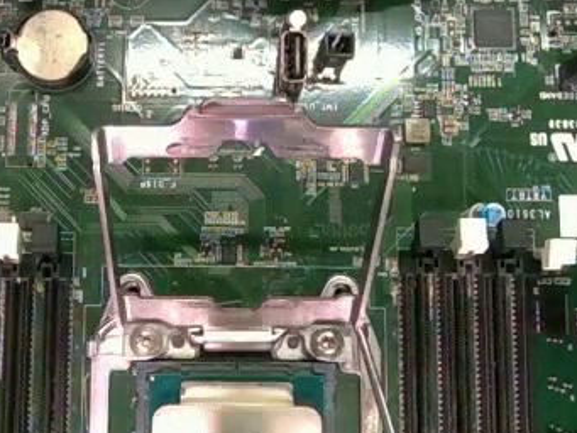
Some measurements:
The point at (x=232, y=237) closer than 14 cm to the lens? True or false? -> false
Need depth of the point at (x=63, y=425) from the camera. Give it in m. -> 0.17 m
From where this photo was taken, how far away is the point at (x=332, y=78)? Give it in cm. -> 19 cm
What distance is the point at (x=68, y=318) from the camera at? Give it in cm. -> 17 cm
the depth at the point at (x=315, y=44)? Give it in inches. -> 7 in
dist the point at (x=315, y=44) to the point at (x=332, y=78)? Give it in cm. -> 1 cm
